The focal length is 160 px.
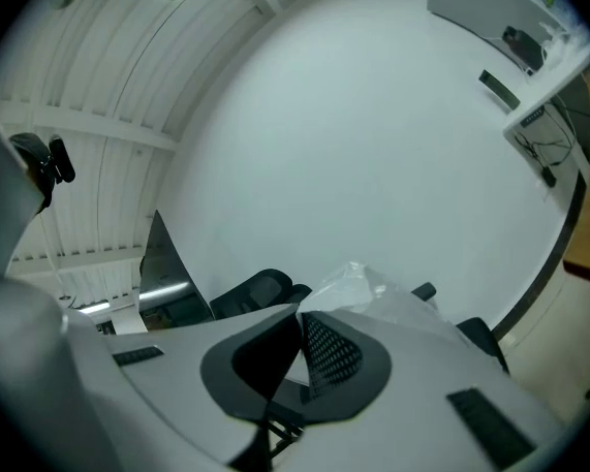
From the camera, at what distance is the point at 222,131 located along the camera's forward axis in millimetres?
910

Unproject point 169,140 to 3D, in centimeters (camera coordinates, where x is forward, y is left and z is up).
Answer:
(112.5, 123.8, 90.1)

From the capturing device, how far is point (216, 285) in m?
1.091

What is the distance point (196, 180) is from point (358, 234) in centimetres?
122.0

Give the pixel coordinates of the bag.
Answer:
(369, 289)

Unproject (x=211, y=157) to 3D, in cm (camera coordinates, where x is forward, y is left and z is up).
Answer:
(97.9, 61.8, 56.4)

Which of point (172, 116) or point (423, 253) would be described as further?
point (172, 116)

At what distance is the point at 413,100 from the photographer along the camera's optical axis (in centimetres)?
43.3

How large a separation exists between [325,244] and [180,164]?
1.499m

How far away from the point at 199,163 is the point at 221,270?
0.838 meters

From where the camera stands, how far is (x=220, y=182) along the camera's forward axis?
95.1cm

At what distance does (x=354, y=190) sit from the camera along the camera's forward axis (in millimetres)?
614

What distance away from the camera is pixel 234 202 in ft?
2.998

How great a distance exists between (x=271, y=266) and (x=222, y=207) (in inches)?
20.14

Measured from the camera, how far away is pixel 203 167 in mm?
1031

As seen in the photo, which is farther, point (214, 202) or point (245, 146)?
point (214, 202)

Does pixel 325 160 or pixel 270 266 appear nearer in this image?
pixel 325 160

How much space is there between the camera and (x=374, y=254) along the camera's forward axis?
0.610 meters
